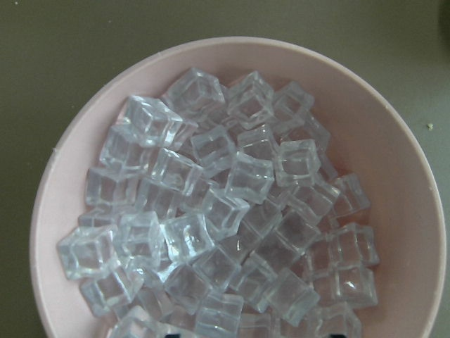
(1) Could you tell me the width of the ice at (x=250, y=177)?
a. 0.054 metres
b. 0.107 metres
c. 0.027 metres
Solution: c. 0.027 metres
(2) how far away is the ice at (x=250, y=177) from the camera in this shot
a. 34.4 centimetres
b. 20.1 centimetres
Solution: b. 20.1 centimetres
